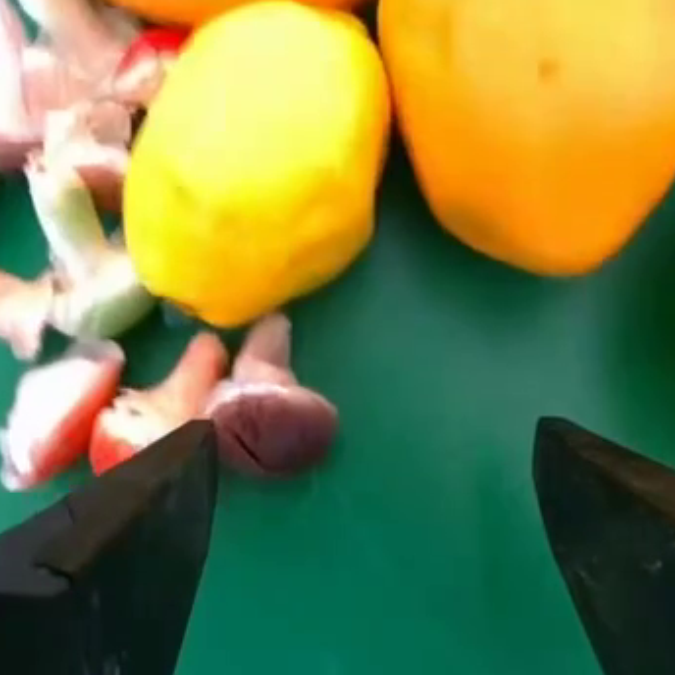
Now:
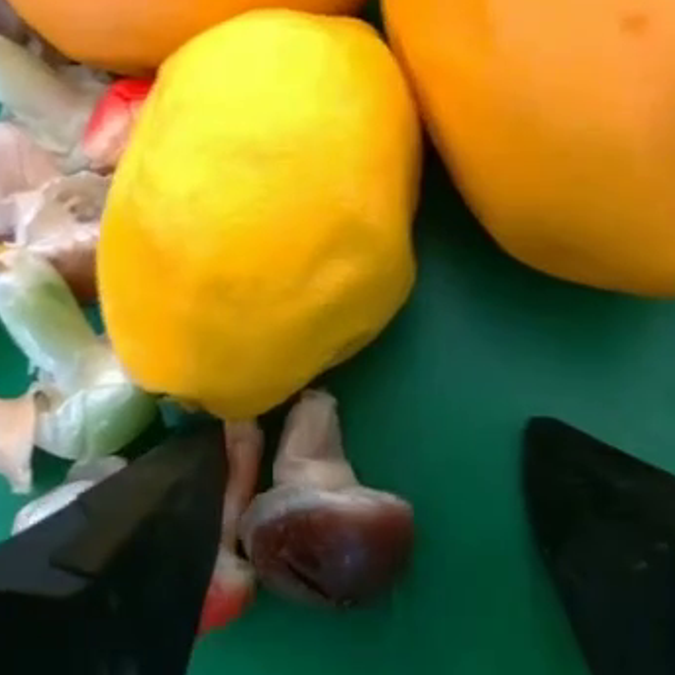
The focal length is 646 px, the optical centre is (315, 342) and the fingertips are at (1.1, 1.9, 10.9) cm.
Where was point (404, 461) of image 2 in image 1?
[341, 376]
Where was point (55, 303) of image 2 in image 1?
[79, 208]
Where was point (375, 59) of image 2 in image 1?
[364, 58]
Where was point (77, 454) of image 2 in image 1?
[80, 333]
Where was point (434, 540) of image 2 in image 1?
[354, 437]
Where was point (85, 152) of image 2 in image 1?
[114, 86]
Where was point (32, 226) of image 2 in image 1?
[60, 140]
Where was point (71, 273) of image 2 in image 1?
[93, 184]
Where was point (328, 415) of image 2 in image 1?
[283, 334]
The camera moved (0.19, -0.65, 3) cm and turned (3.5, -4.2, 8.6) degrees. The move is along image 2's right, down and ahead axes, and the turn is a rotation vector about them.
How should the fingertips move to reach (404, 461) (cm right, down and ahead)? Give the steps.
In image 1: (341, 376)
Lens distortion: small
Corrected for the turn = (341, 376) rotated by (-3.5, 4.2, -8.6) degrees = (397, 408)
Shift in y = 408 - 461 = -53 px
Pixels from centre = 408 - 342 = 66 px
Depth = (focal length * move down - pixels from centre * move ahead) / shift = (646 * (-0.65) - 66 * 3) / (-53) = (-419.9 - 198) / (-53) = -617.9 / (-53) = 11.7 cm
Right of the camera = (x - centre x) * depth / focal length = (404 - 315) * 11.7 / 646 = 1.6 cm
Down from the camera = (y - centre y) * depth / focal length = (461 - 342) * 11.7 / 646 = 2.2 cm
Offset = (right, down, depth) - fingertips = (1.6, 2.2, 11.7) - (1.1, 1.9, 10.9) = (0.5, 0.3, 0.8) cm
Between the fingers? maybe
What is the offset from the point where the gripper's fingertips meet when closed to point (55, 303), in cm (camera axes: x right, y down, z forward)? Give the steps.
In image 1: (79, 208)
Lens distortion: small
Corrected for the turn = (79, 208) rotated by (-3.5, 4.2, -8.6) degrees = (119, 283)
Shift in x = 119 - 55 = 64 px
Pixels from centre = 119 - 315 = -196 px
Depth = (focal length * move right - pixels from centre * move ahead) / shift = (646 * 0.19 - (-196) * 3) / 64 = (122.74 - (-588)) / 64 = 710.74 / 64 = 11.1 cm
Right of the camera = (x - centre x) * depth / focal length = (55 - 315) * 11.1 / 646 = -4.5 cm
Down from the camera = (y - centre y) * depth / focal length = (303 - 342) * 11.1 / 646 = -0.7 cm
Offset = (right, down, depth) - fingertips = (-4.5, -0.7, 11.1) - (1.1, 1.9, 10.9) = (-5.6, -2.6, 0.2) cm
Between the fingers? no
